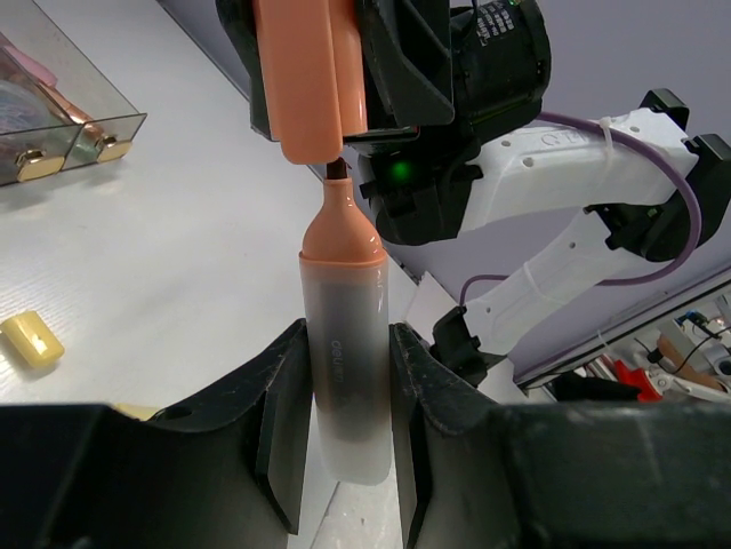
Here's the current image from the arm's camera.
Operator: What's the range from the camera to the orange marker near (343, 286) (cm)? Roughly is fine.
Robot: Depth: 11 centimetres.
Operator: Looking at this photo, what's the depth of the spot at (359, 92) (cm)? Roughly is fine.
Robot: Maybe 10 centimetres.
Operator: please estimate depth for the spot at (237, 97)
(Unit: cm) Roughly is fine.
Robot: Around 74 centimetres.
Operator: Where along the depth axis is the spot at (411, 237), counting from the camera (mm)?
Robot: Maybe 306 millimetres.
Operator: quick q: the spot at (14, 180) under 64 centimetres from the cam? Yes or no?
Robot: Yes
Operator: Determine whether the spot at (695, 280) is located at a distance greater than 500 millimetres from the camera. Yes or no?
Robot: Yes
